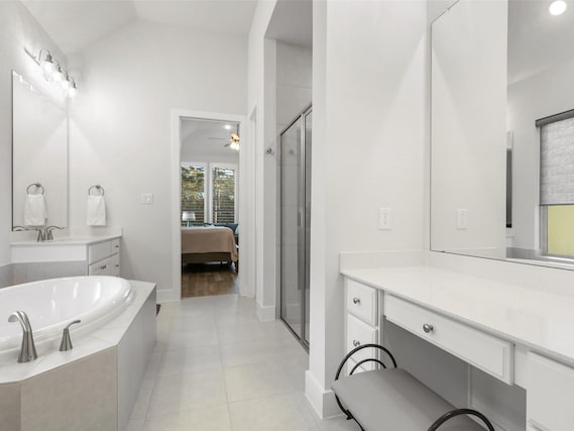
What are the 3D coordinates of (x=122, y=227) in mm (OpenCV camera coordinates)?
(-1843, 136, 3574)

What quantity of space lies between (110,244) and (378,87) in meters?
2.94

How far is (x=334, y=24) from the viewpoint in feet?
5.01

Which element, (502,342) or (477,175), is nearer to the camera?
(502,342)

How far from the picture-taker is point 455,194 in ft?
5.18

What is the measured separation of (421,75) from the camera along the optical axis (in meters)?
1.69

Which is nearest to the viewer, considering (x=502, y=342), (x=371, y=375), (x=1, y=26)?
(x=502, y=342)

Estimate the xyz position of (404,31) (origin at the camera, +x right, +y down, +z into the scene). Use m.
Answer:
(0.63, -0.99, 1.66)

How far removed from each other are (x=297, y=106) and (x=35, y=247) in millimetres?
2518

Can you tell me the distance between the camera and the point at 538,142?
1.20 metres

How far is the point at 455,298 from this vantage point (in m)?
1.05

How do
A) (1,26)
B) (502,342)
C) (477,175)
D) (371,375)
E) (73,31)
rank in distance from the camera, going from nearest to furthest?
(502,342), (371,375), (477,175), (1,26), (73,31)

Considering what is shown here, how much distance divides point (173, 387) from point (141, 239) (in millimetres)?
2173

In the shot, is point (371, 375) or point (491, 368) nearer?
point (491, 368)

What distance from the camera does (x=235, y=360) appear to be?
216 centimetres

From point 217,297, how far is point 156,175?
161cm

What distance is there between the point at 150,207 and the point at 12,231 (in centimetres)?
129

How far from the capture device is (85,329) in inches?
57.6

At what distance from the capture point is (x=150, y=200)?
3635 millimetres

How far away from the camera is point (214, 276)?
16.4ft

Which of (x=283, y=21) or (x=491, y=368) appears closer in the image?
(x=491, y=368)

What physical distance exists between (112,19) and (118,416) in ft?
12.1

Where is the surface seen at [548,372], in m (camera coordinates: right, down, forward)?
(0.57, 0.34, 0.65)
